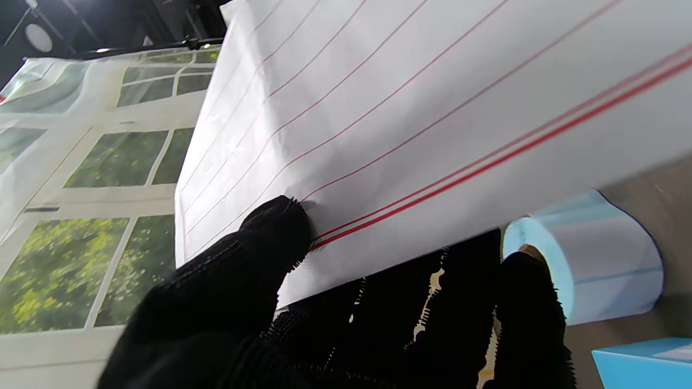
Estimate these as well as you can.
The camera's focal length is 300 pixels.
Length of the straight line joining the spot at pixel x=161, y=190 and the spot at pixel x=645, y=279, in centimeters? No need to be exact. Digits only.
69
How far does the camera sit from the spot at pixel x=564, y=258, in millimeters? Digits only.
200
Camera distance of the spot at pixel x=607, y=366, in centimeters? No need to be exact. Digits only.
17
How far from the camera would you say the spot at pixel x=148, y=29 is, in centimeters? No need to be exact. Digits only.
366
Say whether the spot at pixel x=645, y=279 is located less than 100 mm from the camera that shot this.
No
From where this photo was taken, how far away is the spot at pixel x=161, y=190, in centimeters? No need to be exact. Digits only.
59
